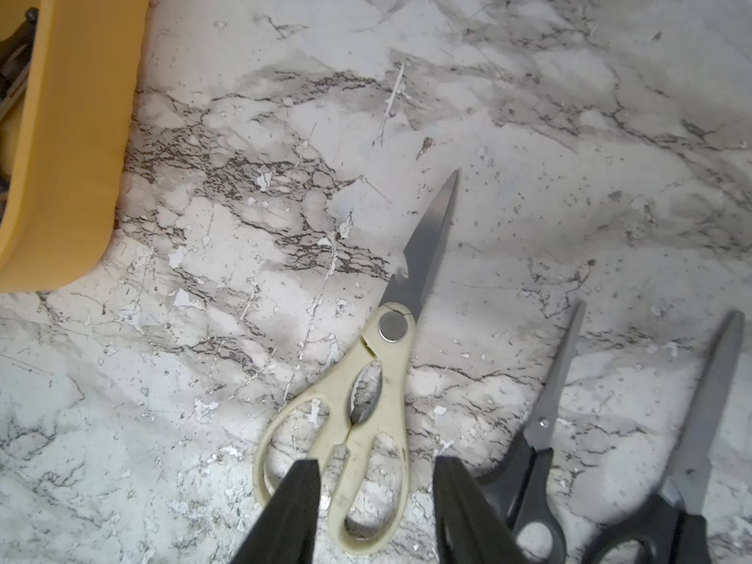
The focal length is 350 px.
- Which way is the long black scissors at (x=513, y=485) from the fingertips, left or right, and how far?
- 7.4 cm to the right, approximately.
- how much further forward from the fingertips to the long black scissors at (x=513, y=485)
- 5.3 cm forward.
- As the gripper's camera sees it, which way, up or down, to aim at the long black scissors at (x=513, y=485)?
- I'd say down.
